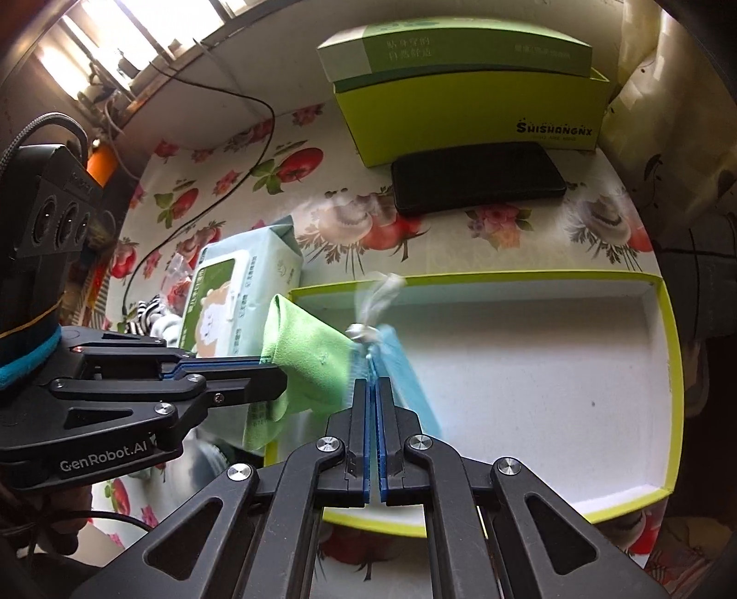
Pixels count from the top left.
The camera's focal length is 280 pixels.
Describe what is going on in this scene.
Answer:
Two black robotic grippers are working over a table with a fruit-and-flower patterned cover, handling a soft green item and a light blue item above an open shallow container. A package with a cartoon animal on it is to the left, and a flat black object lies in front of a yellow-green box at the back. A window lets in light at the upper left.
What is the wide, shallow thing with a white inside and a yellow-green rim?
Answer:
It is an open shallow box or box lid.
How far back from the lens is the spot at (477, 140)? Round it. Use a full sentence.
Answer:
Along the camera's viewing axis, the spot at (477, 140) is 23 cm out.
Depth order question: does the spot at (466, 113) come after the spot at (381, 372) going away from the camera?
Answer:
yes
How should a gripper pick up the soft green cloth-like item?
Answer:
Pinch a loose fold of it gently and lift slowly so it doesn't snag or slip.
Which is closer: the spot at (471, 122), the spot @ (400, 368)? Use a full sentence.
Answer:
From the camera's viewpoint, the closer of the spot at (471, 122) and the spot @ (400, 368) is the spot @ (400, 368).
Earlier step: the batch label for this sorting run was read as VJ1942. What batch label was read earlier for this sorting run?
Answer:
The batch label was VJ1942.
